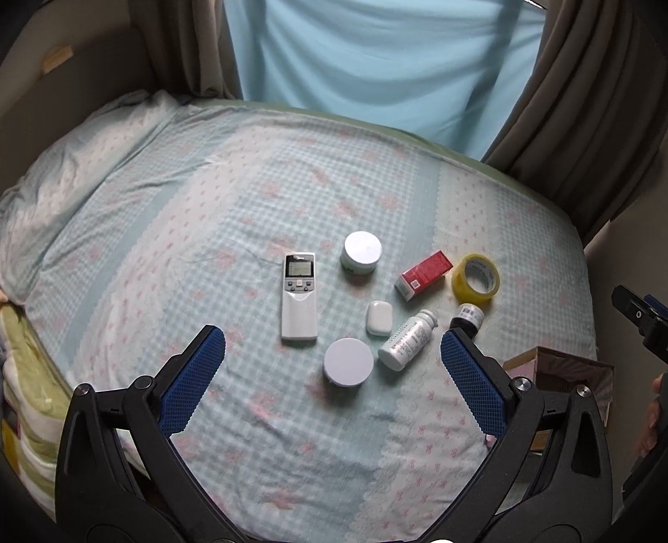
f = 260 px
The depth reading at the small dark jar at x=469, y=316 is 0.384 m.
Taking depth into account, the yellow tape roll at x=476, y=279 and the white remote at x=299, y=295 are 0.358 m apart.
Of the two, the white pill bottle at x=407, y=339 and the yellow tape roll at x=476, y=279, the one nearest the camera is the white pill bottle.
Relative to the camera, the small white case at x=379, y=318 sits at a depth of 0.407 m.
